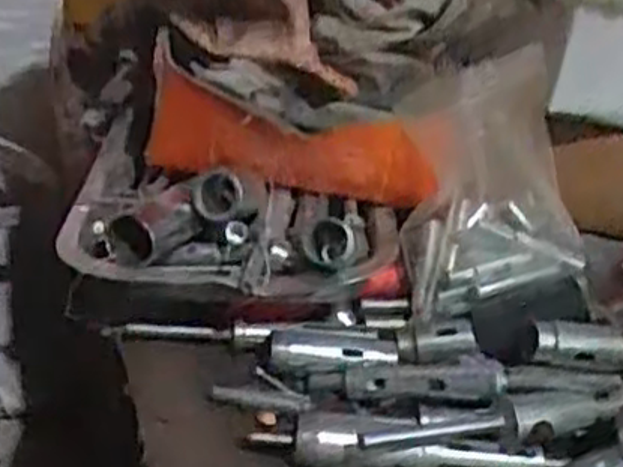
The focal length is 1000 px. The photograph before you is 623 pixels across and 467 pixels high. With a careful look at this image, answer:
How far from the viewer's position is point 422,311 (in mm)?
560

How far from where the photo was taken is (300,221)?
568mm

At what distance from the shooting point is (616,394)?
0.490m

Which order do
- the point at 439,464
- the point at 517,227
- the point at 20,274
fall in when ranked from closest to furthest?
the point at 439,464 < the point at 517,227 < the point at 20,274

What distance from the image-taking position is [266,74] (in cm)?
54.9

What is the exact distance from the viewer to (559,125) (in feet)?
1.880

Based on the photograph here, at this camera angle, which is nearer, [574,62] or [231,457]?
[231,457]

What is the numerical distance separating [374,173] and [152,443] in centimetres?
18.8

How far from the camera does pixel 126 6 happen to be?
616 millimetres

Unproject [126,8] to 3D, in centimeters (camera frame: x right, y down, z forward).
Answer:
(-11.2, -13.6, 61.7)

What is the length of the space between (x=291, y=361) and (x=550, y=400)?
0.133m

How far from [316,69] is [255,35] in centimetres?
3.9

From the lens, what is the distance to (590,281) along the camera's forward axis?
0.574 metres

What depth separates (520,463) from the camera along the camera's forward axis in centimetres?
47.3

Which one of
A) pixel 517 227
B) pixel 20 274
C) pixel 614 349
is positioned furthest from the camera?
pixel 20 274

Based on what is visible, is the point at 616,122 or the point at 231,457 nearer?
the point at 231,457

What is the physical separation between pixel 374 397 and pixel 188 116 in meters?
0.188

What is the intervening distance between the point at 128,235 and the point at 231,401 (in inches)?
3.92

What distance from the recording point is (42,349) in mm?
1228

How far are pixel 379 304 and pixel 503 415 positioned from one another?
0.402ft

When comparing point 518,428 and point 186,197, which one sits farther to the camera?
point 186,197

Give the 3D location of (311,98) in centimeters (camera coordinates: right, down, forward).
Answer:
(0.0, -7.5, 56.3)

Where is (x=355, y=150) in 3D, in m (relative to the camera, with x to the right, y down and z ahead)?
(0.023, -0.044, 0.538)
